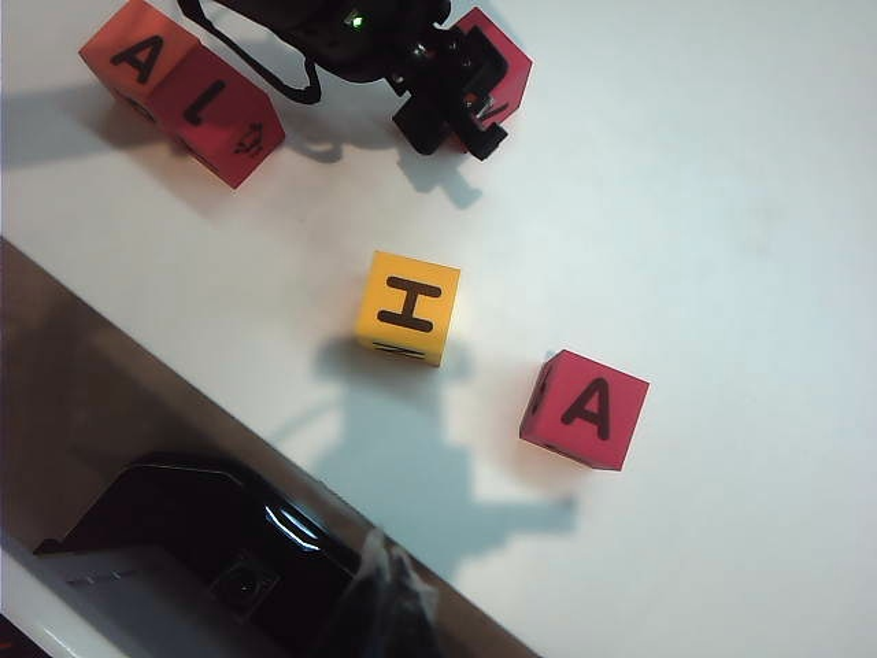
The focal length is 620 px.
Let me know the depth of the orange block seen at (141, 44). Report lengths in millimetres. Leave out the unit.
377
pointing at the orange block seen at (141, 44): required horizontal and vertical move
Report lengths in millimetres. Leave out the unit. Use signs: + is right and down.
[-182, -30]
